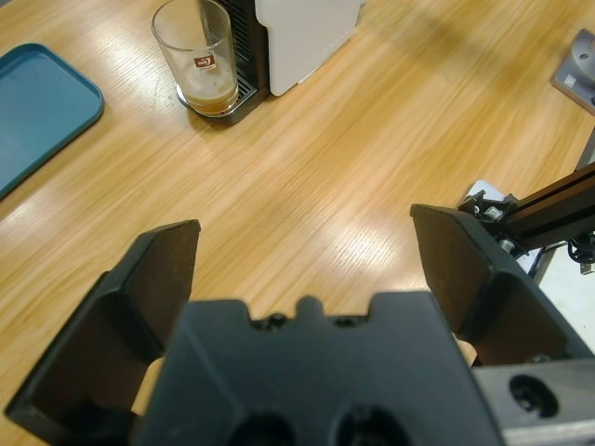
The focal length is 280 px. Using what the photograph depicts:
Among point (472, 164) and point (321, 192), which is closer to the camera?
point (321, 192)

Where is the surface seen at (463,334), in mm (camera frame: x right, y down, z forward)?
(51, 30, 88)

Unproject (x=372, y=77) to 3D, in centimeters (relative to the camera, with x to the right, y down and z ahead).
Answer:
(10.0, -23.8, 40.2)

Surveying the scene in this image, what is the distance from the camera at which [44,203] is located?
11.92 inches

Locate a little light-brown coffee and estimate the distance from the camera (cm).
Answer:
[211,94], 30.1 cm

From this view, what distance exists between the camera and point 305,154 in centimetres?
35.5

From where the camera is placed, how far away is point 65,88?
1.119ft

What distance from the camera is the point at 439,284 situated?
0.333ft

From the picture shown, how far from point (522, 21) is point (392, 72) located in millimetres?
310

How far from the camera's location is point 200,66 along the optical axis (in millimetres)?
266

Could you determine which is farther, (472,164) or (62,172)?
(472,164)

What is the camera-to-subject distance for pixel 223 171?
1.103ft

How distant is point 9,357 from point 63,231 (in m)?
0.132

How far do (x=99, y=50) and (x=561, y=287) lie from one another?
680mm

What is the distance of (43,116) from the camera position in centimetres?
32.8

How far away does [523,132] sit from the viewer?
1.323 feet

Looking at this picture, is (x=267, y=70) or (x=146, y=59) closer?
(x=267, y=70)

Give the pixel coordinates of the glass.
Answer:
(197, 51)

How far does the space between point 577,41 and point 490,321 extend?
67.9 centimetres
